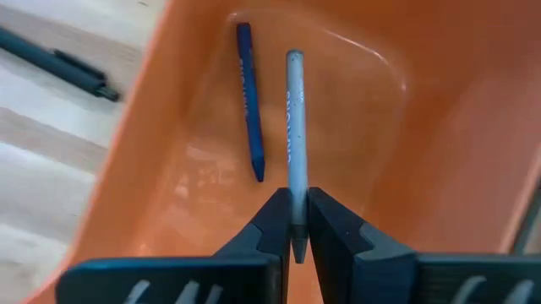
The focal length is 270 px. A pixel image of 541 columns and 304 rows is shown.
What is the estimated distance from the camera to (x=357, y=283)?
0.06 m

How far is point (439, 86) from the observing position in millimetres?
152

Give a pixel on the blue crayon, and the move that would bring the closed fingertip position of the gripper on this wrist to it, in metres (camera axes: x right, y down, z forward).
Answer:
(249, 101), offset (-0.025, -0.048, 0.049)

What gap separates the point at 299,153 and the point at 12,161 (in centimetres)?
17.2

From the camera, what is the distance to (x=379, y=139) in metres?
0.17

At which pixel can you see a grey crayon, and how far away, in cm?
[294, 127], 10.5 cm

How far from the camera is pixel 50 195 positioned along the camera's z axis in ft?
0.52

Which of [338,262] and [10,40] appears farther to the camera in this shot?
[10,40]

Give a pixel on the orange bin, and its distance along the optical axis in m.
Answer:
(439, 110), 0.146 m

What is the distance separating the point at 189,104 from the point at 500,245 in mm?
157

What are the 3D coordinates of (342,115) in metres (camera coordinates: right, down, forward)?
(0.041, -0.023, 0.168)

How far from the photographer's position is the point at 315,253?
0.09m

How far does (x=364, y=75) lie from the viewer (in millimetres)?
168

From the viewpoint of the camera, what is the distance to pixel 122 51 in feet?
0.53

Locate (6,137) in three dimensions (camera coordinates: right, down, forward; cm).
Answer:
(-15.6, -0.9, 15.7)

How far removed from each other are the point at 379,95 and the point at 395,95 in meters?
0.01

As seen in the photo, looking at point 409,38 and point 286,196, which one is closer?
point 286,196

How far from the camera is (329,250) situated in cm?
7.5

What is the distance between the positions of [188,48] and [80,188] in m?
0.11

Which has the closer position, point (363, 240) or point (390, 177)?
point (363, 240)
